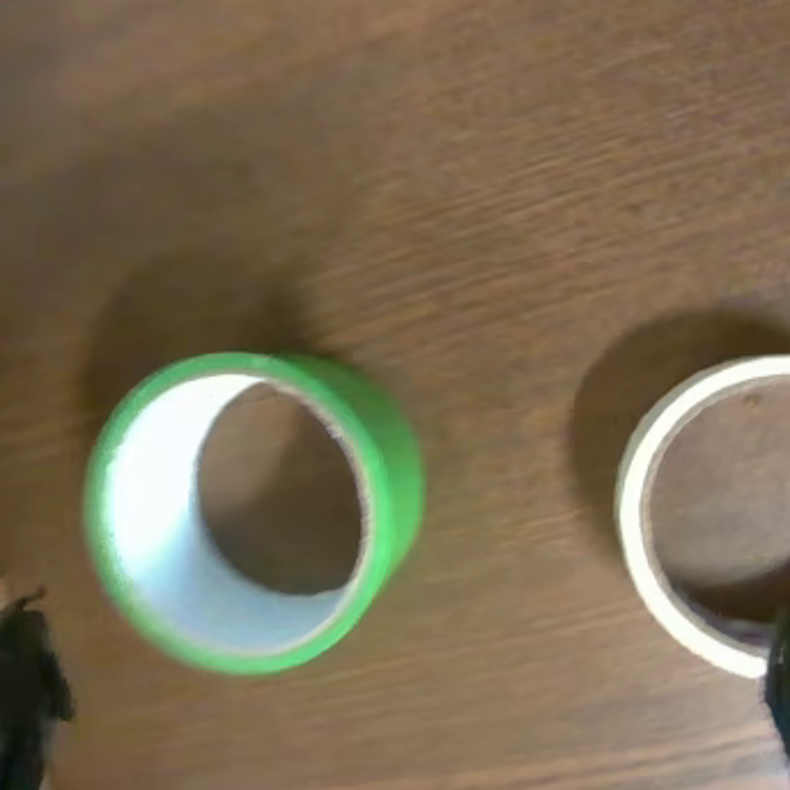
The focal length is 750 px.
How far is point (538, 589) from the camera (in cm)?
24.1
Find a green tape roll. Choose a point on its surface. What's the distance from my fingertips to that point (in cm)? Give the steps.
Where the fingertips would meet: pixel (419, 652), depth ≈ 9.5 cm
Green tape roll: pixel (239, 630), depth ≈ 22.3 cm
Forward = object depth - fingertip depth = 22.3 - 9.5 = 12.8 cm
Right of the fingertips ≈ -5.4 cm
Down from the fingertips ≈ 4.1 cm
Distance = √(forward² + right² + down²) = √(12.8² + (-5.4)² + 4.1²) = 14.5 cm
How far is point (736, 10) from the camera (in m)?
0.227
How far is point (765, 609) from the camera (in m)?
0.229
